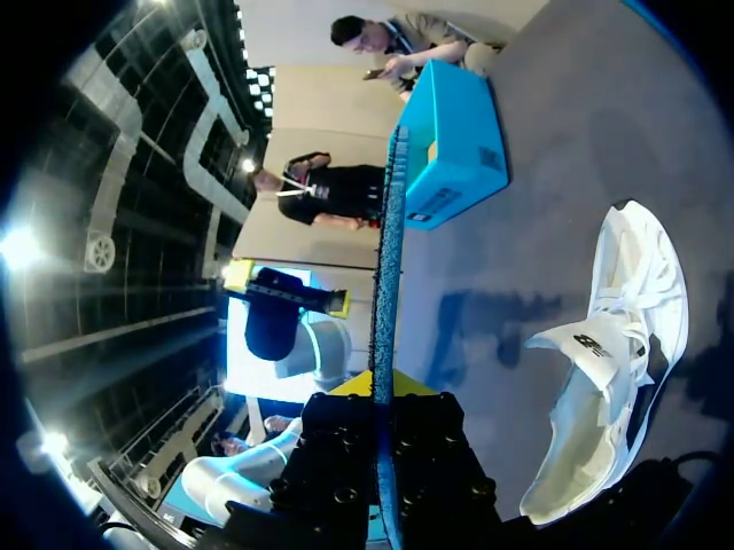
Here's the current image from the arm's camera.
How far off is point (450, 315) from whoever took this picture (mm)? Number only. 539
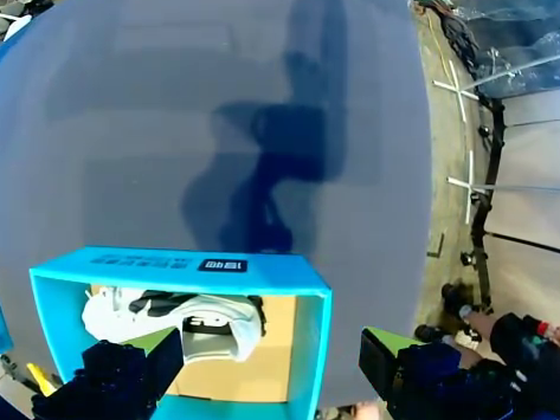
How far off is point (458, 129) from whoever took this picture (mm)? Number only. 1255
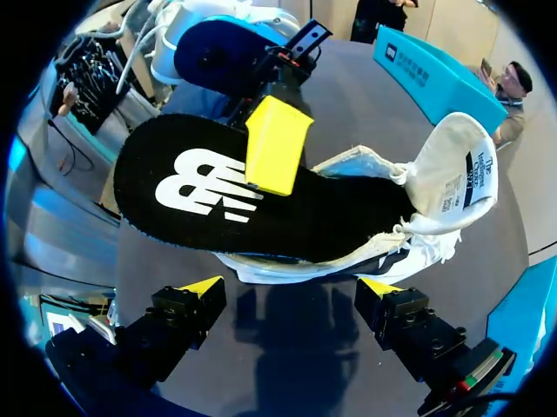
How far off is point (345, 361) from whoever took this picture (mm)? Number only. 152
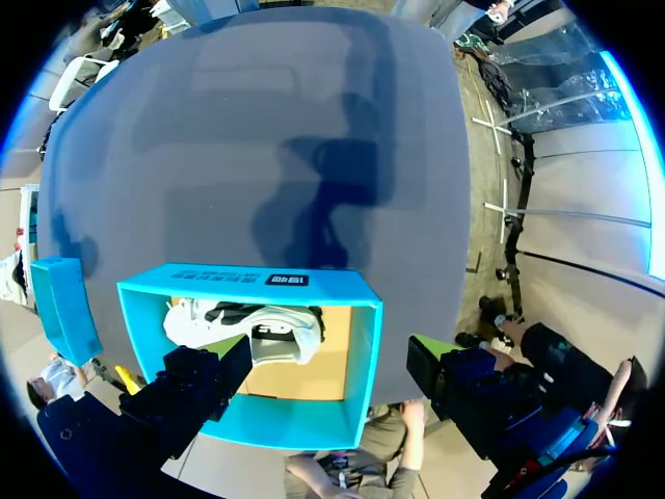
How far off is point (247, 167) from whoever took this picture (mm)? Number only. 331
